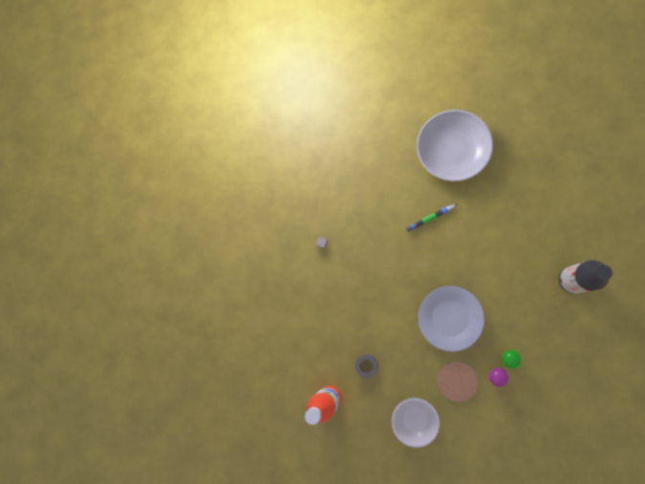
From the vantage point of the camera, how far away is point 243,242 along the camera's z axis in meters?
1.299

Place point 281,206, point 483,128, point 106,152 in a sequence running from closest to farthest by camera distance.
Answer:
point 483,128
point 281,206
point 106,152

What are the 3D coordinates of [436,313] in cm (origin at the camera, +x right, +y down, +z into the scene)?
(27.7, 17.4, 118.4)

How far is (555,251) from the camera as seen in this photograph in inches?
45.80

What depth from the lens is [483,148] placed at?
1.213m

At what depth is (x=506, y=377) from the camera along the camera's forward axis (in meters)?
1.103

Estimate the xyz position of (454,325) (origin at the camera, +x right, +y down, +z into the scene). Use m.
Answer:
(0.319, 0.201, 1.173)

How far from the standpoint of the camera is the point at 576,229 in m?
1.163

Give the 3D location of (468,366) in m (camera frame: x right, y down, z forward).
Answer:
(0.348, 0.295, 1.153)

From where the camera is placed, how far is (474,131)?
1226 mm

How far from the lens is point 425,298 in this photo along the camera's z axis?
1178 millimetres

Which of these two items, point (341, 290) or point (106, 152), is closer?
point (341, 290)

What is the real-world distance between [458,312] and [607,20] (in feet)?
2.747

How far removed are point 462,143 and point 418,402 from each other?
650 millimetres

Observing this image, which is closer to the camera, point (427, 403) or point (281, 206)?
point (427, 403)

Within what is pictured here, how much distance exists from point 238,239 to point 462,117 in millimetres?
657

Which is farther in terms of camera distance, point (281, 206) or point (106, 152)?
point (106, 152)

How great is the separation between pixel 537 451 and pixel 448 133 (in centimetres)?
79.0

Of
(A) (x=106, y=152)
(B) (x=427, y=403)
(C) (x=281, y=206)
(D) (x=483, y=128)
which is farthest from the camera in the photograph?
(A) (x=106, y=152)

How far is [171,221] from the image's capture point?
1.343 metres

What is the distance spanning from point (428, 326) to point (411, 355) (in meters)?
0.082

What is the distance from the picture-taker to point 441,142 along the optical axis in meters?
1.247

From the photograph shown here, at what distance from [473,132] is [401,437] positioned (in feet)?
2.507
